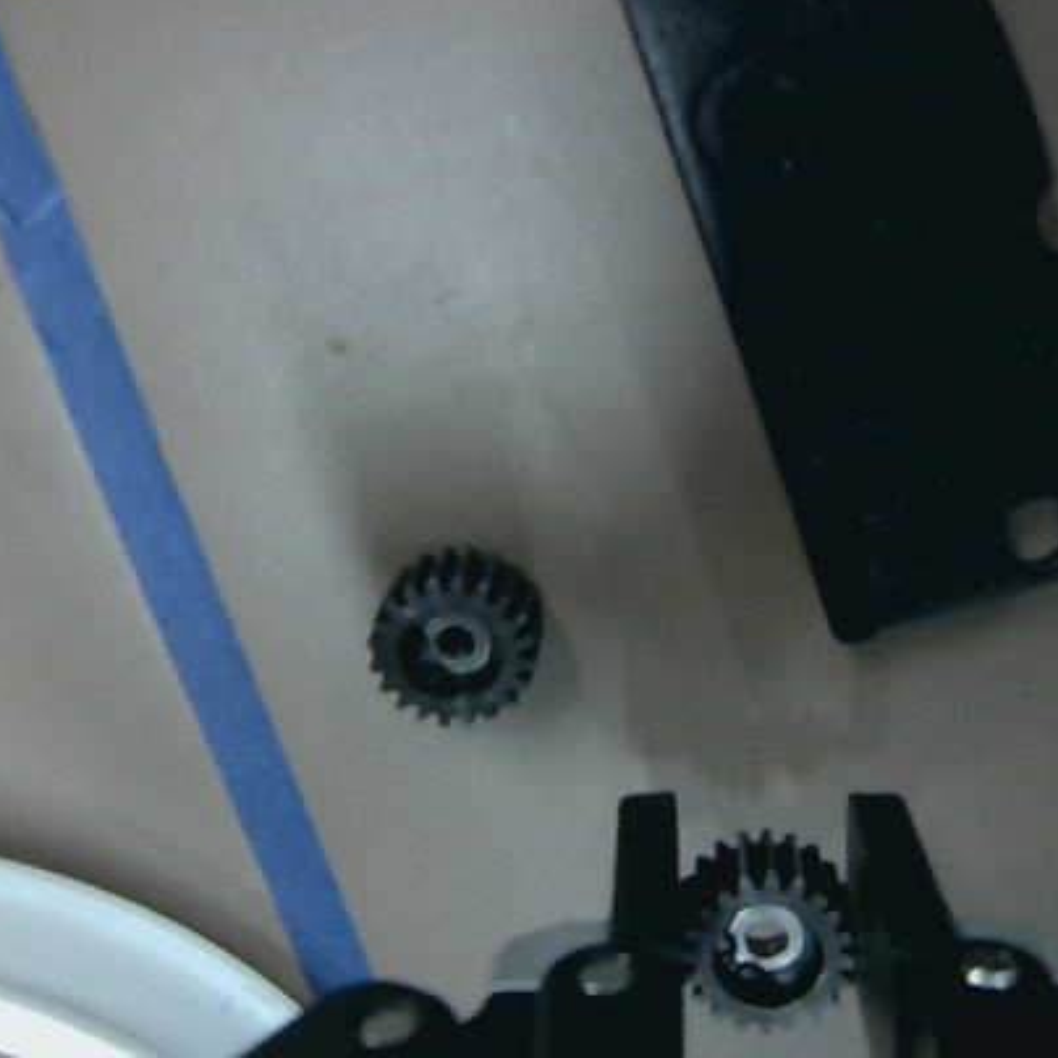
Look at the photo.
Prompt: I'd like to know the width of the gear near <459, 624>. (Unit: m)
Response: 0.021 metres

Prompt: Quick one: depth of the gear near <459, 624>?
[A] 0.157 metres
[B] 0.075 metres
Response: [A] 0.157 metres

